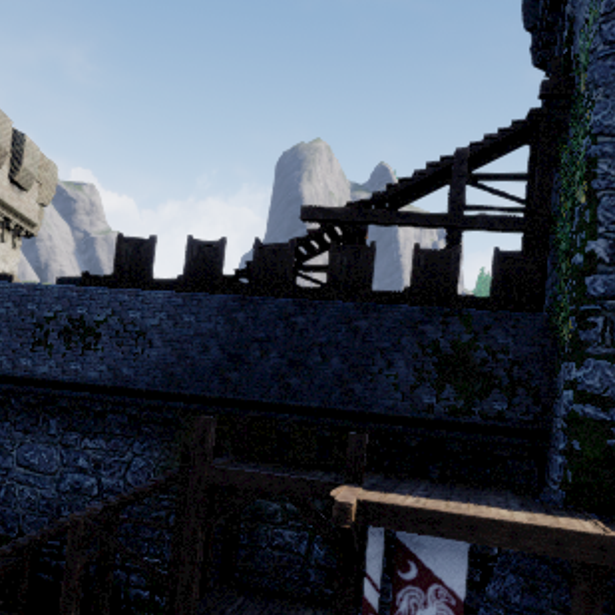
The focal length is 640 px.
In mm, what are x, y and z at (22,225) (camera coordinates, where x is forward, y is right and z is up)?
(25098, -11607, 3202)

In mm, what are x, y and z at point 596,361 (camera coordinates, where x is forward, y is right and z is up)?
(12398, 5275, -1084)

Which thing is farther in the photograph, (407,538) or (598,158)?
(598,158)

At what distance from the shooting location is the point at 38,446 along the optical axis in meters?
16.5

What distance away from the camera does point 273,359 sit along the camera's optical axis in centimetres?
1547

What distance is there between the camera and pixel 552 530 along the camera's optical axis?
927 cm

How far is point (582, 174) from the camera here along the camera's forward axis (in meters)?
13.2

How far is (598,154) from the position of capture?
13129 mm

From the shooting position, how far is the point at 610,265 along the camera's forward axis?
498 inches

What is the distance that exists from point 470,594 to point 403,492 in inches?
185

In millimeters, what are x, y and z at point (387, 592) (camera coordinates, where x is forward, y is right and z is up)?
(14652, 1808, -6737)

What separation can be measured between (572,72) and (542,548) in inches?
423

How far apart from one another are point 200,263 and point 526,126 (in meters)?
9.02

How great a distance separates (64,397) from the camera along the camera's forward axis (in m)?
16.2

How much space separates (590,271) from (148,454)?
11.0m

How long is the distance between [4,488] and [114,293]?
6.26 m

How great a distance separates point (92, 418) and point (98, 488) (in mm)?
1857

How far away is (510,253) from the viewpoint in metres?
16.0

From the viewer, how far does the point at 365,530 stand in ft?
47.2
